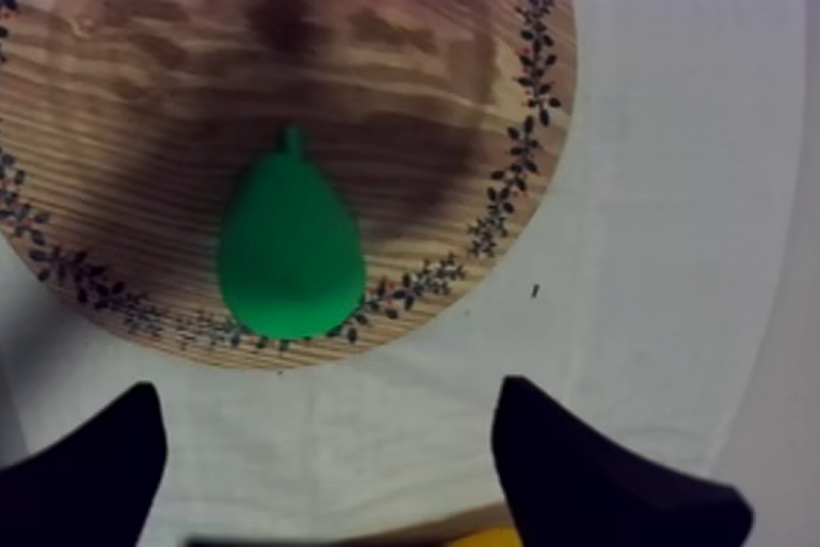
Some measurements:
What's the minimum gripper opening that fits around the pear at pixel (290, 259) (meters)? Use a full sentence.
The real width of the pear at pixel (290, 259) is roughly 0.060 meters.

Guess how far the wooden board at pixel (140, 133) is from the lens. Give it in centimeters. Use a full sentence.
The wooden board at pixel (140, 133) is at a depth of 23.6 centimeters.

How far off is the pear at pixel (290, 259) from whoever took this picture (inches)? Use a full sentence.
The pear at pixel (290, 259) is at a depth of 8.4 inches.

